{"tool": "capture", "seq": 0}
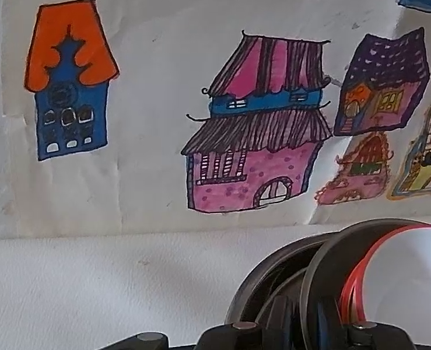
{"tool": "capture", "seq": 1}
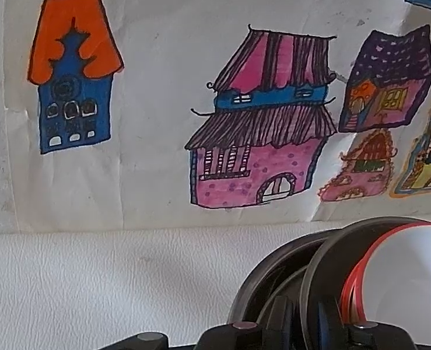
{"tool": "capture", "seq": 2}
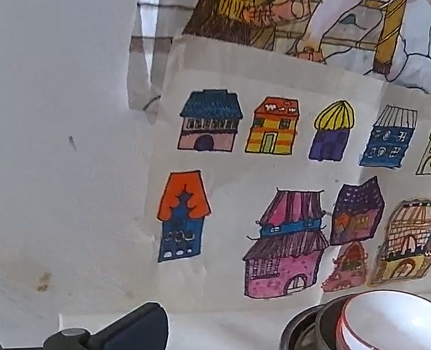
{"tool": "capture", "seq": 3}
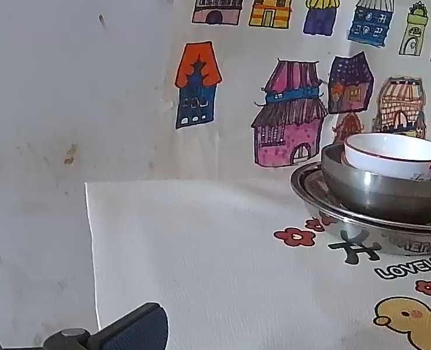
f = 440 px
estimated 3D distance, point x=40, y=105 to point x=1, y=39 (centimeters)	7.0
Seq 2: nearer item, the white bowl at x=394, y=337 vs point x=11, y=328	white bowl at x=394, y=337
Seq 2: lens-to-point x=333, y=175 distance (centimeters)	37.4
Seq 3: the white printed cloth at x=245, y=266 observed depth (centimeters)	28.4
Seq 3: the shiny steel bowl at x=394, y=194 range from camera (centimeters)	29.2
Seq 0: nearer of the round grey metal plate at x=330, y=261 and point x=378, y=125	round grey metal plate at x=330, y=261
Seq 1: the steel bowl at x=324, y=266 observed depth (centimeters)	15.4
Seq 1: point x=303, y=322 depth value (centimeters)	13.7
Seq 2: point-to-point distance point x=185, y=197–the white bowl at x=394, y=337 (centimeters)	19.4
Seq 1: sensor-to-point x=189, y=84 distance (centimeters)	20.3
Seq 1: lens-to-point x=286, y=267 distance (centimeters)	19.8
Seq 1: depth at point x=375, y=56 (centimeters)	21.0
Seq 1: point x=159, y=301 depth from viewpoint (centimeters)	21.2
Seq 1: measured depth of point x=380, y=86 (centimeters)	22.3
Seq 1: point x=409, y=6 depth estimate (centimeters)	19.5
